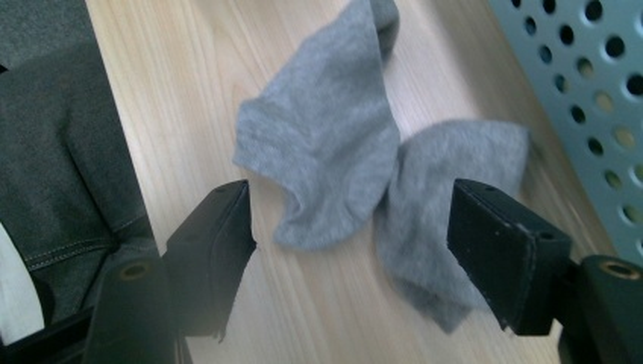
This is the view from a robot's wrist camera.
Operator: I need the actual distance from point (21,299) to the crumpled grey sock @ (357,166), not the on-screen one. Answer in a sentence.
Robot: I'd say 28.0 cm.
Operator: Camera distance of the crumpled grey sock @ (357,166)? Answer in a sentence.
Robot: The crumpled grey sock @ (357,166) sits about 15.3 cm away.
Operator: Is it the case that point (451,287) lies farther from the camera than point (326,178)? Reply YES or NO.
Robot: NO
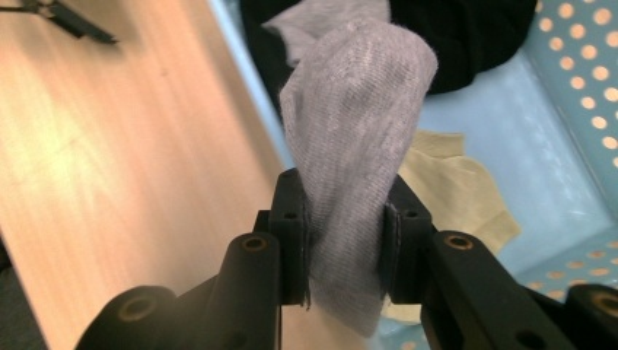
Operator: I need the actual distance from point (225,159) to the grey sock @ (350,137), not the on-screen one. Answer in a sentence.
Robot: I'd say 16.0 cm.
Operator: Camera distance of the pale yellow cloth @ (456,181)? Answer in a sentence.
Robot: The pale yellow cloth @ (456,181) sits about 20.3 cm away.
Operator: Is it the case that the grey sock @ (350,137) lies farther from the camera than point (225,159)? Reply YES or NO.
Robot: NO
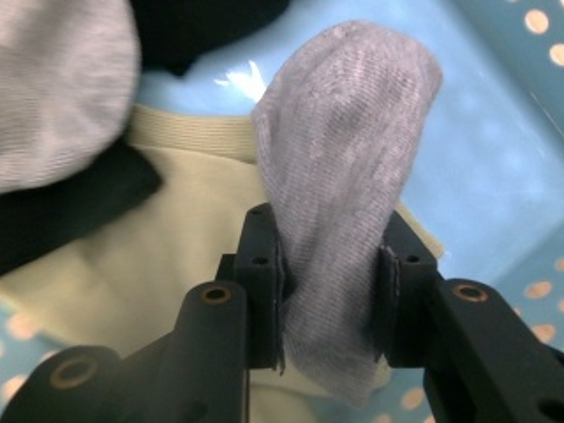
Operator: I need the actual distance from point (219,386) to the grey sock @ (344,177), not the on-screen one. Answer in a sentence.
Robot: I'd say 5.1 cm.
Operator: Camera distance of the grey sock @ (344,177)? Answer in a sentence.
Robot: The grey sock @ (344,177) sits about 8.5 cm away.
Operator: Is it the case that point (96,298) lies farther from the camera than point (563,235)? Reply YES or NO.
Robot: NO
